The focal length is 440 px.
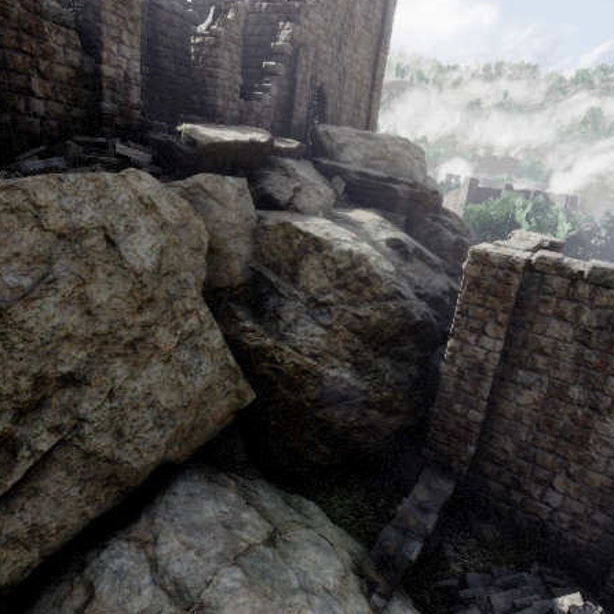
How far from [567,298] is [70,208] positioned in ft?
34.0

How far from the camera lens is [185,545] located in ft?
26.5

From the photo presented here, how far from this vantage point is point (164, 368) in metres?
9.42

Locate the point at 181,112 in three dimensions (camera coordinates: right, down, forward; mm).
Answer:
(-6002, -9582, 22633)

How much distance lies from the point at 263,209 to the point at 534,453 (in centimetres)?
1061

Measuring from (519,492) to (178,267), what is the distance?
33.1 ft

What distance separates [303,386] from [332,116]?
19.1 meters

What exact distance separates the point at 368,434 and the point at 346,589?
198 inches

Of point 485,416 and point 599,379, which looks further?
point 485,416

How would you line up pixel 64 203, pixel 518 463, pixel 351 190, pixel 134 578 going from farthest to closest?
pixel 351 190
pixel 518 463
pixel 64 203
pixel 134 578

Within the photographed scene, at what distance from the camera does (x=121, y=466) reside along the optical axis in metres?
8.66

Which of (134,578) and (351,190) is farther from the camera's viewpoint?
(351,190)

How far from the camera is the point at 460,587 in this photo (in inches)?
379

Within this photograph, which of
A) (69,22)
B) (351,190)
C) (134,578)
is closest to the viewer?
(134,578)

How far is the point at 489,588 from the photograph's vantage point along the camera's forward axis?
935 cm

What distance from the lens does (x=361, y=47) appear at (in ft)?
85.7

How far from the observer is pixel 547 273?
369 inches

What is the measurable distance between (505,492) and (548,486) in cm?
113

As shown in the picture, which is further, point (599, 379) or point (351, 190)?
point (351, 190)

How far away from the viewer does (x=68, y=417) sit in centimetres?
823

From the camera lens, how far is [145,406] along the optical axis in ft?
29.7

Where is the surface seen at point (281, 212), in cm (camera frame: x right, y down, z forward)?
(-69, -292, 1383)

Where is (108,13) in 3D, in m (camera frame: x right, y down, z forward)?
(-5.37, -8.12, 12.98)
